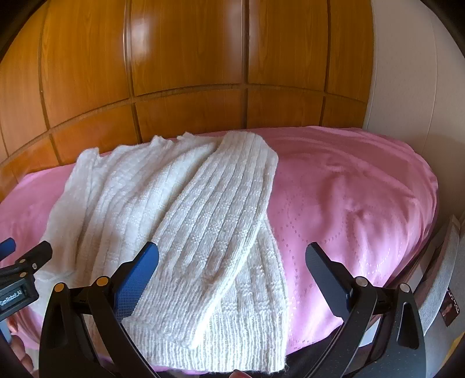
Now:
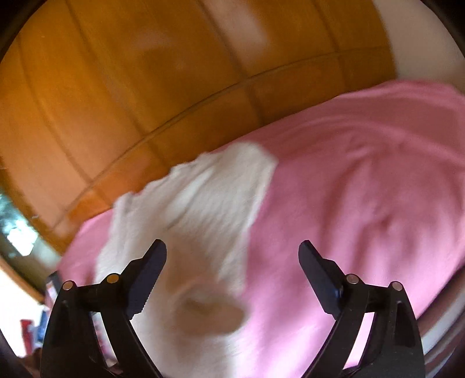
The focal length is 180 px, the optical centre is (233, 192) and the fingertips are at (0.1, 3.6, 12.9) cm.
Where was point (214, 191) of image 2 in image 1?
[222, 163]
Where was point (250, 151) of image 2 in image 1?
[259, 139]
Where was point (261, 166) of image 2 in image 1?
[270, 154]
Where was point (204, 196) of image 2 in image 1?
[210, 165]
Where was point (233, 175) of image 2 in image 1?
[245, 154]
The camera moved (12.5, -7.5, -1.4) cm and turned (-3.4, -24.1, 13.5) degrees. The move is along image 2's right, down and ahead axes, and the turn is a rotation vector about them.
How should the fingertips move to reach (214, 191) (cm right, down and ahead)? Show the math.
Same point in image 1: (222, 163)
Lens distortion: small
Without the rotation = (222, 163) rotated by (3.4, 24.1, -13.5) degrees = (292, 144)
Shift in x = 292 - 214 = 78 px
Pixels from centre = 292 - 233 = 59 px
Depth = (focal length * move right - pixels from centre * move ahead) / shift = (180 * 12.5 - 59 * (-1.4)) / 78 = (2250 - (-82.6)) / 78 = 2332.6 / 78 = 29.9 cm
Right of the camera = (x - centre x) * depth / focal length = (214 - 233) * 29.9 / 180 = -3.2 cm
Down from the camera = (y - centre y) * depth / focal length = (191 - 192) * 29.9 / 180 = -0.2 cm
From the fingertips = (right, down, depth) - fingertips = (-3.2, -0.2, 29.9) - (0.1, 3.6, 12.9) = (-3.3, -3.8, 17.0) cm
If I closed now, would that point be between the fingertips? no
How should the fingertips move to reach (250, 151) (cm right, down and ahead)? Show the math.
Same point in image 1: (259, 139)
Lens distortion: small
Without the rotation = (259, 139) rotated by (3.4, 24.1, -13.5) degrees = (329, 102)
Shift in x = 329 - 250 = 79 px
Pixels from centre = 329 - 233 = 96 px
Depth = (focal length * move right - pixels from centre * move ahead) / shift = (180 * 12.5 - 96 * (-1.4)) / 79 = (2250 - (-134.4)) / 79 = 2384.4 / 79 = 30.2 cm
Right of the camera ≈ 2.9 cm
Down from the camera ≈ -7.0 cm
From the fingertips = (right, down, depth) - fingertips = (2.9, -7.0, 30.2) - (0.1, 3.6, 12.9) = (2.8, -10.6, 17.3) cm
If I closed now, would that point be between the fingertips? no
